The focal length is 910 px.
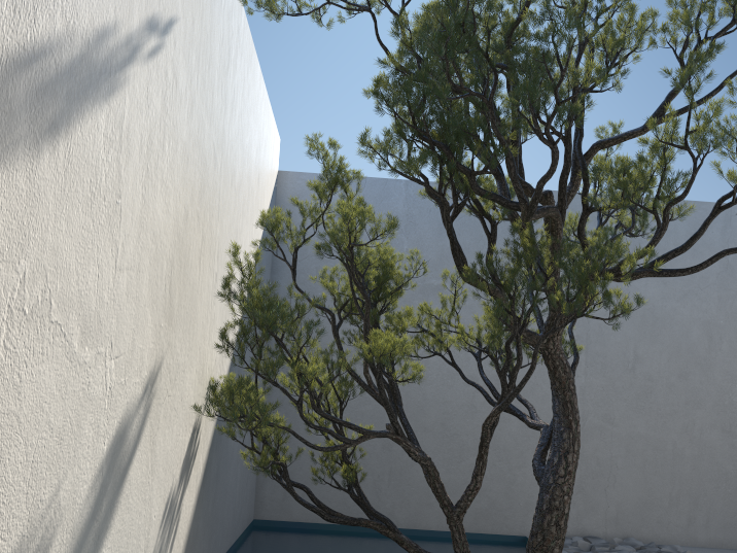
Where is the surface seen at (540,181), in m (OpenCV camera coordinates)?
(0.63, -0.34, 3.40)

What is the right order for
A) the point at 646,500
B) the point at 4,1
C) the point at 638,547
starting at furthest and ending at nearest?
the point at 646,500, the point at 638,547, the point at 4,1

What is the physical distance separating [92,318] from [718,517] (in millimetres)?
6056

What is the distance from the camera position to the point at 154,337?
3.21 m

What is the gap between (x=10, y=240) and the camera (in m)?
1.86

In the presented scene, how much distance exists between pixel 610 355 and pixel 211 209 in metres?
4.05

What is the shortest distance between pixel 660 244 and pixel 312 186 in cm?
387

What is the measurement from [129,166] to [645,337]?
5.39m

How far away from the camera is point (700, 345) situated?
7.22 m

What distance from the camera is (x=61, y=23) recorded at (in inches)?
83.8

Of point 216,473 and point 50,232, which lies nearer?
point 50,232

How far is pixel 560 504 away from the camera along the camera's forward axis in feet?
13.3

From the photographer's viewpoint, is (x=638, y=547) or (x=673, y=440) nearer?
(x=638, y=547)

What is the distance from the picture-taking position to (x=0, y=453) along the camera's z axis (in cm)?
184

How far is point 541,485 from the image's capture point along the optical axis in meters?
4.14

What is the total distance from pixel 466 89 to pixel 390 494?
4429 mm

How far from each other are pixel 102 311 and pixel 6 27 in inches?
36.3

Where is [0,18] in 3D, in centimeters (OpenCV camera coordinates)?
(-69, -48, 179)

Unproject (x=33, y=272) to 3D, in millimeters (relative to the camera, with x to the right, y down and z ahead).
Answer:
(-727, -7, 1997)

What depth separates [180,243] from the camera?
11.8 feet

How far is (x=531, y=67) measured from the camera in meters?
3.24

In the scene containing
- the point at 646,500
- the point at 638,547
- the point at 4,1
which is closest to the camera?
the point at 4,1

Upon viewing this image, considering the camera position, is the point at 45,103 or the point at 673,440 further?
the point at 673,440
